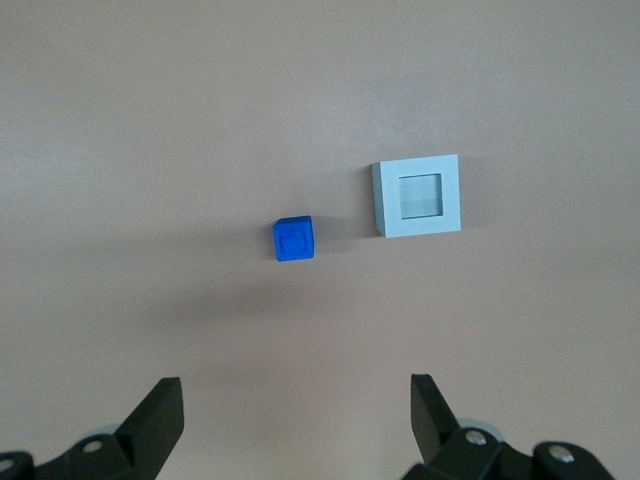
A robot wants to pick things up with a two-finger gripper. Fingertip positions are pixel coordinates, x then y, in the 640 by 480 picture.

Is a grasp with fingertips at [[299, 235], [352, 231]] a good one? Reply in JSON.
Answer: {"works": false, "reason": "finger_hits_object"}

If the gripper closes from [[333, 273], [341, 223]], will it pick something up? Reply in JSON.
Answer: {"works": false, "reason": "misses"}

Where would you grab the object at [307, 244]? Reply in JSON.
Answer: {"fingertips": [[268, 241], [321, 236]]}

